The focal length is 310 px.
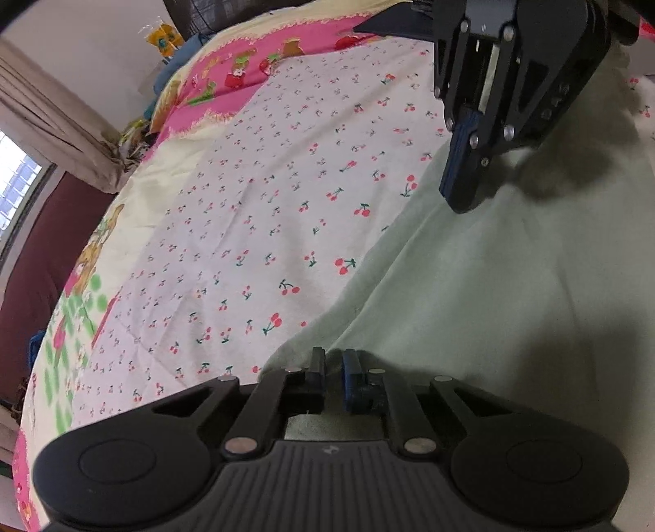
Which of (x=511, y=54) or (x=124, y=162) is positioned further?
(x=124, y=162)

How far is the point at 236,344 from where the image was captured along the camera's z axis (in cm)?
22.8

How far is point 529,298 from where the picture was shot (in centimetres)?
12.9

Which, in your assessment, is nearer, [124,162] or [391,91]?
[391,91]

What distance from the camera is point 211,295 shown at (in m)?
0.277

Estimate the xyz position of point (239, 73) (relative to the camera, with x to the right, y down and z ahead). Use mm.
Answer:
(-200, -467, 544)

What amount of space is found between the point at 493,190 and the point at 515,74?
88 millimetres

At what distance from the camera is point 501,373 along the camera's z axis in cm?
12.0

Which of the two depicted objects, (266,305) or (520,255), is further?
(266,305)

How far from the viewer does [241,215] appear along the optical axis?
324 millimetres

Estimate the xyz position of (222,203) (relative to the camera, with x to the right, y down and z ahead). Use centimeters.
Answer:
(-13.8, -10.3, 36.9)

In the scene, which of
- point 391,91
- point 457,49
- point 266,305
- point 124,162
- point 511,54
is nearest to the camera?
point 511,54

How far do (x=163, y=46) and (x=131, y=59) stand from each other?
2.421 ft

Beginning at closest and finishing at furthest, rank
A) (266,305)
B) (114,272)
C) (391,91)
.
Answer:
(266,305) → (391,91) → (114,272)

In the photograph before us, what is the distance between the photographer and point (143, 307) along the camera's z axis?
1.096ft

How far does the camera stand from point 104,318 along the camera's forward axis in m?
0.389

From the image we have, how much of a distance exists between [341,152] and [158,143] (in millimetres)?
784

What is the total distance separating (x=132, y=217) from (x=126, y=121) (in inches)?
67.84

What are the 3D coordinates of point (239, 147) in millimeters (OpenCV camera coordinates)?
(-141, -215, 435)

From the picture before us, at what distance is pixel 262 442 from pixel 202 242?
1.067ft

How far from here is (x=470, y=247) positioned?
0.157m

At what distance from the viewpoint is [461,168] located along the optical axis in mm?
148

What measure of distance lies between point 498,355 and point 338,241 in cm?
13.9
